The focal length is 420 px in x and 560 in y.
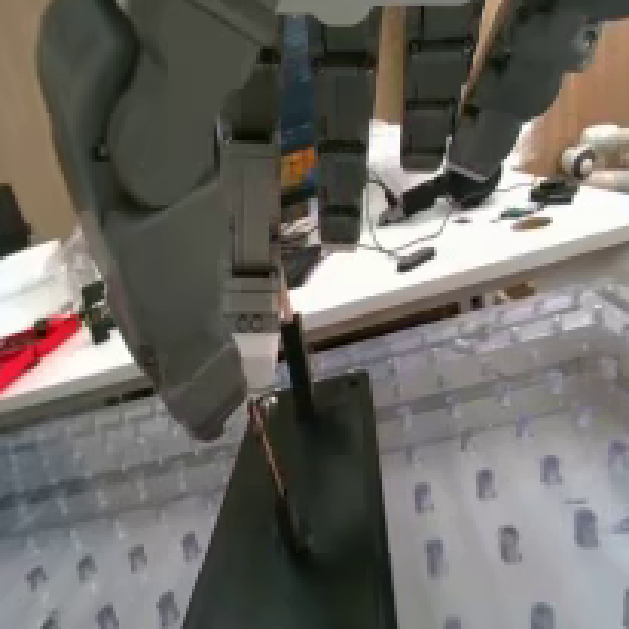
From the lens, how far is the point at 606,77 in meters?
2.341

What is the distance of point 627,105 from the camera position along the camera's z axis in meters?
2.371

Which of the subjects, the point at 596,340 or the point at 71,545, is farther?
the point at 596,340

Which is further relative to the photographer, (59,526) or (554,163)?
(554,163)

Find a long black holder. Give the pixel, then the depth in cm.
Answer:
(331, 578), 13.6 cm

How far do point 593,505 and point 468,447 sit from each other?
50 mm

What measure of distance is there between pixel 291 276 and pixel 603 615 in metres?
0.625

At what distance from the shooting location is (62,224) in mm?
2764

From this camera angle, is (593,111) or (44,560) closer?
(44,560)

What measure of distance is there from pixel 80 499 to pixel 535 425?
237 millimetres

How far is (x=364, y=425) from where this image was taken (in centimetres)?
19.9

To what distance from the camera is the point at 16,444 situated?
1.035 feet

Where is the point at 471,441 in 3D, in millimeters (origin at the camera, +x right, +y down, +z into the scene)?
(71, 43, 187)

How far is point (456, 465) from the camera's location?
177 millimetres

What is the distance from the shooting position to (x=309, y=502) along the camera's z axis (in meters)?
0.168

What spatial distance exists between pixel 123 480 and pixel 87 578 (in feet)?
0.196

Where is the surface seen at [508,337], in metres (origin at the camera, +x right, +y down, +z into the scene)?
(0.117, 0.010, 0.252)

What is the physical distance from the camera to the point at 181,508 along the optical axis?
0.204 meters
